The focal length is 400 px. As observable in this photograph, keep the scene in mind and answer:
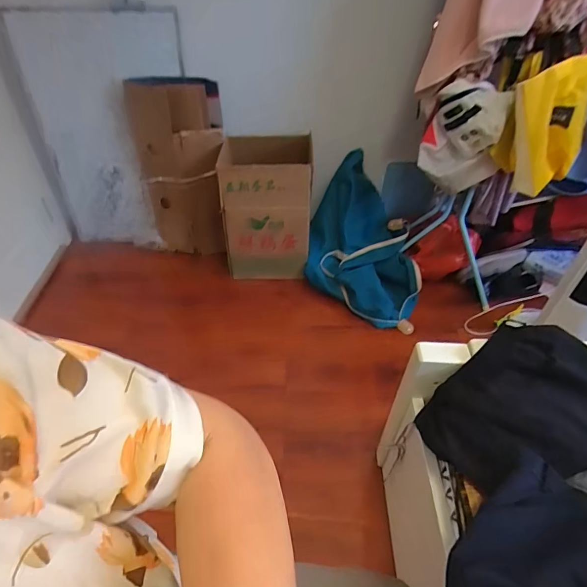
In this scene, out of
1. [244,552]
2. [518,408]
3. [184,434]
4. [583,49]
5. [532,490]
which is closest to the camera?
[244,552]

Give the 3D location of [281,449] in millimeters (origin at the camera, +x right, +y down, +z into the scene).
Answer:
(-35, 443, 1091)

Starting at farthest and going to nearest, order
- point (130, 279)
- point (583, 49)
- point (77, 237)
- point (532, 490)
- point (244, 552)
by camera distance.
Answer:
point (77, 237)
point (130, 279)
point (583, 49)
point (532, 490)
point (244, 552)

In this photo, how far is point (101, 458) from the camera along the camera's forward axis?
21.0 cm

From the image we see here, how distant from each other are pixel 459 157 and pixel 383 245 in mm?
383

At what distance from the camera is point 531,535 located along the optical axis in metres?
0.532

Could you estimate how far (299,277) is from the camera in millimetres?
1608

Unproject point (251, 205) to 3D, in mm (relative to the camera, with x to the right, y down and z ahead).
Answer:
(-148, -303, 1389)

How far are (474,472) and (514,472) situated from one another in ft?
0.189

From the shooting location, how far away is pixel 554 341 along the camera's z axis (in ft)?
2.477

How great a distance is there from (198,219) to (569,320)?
1336mm

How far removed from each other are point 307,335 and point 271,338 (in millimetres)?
133

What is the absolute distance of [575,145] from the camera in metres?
1.255

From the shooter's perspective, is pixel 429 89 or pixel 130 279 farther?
pixel 130 279

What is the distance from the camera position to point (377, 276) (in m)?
1.502

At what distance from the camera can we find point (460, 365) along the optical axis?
29.78 inches

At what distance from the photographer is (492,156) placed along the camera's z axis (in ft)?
4.202

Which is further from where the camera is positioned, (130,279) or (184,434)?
(130,279)

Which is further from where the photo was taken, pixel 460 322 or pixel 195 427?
pixel 460 322

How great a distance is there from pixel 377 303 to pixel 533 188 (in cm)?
59.2

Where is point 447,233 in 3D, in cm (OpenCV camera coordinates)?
(56.0, -21.5, 151.3)

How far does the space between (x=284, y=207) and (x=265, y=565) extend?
1274 mm

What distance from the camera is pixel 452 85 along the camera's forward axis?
1169 millimetres
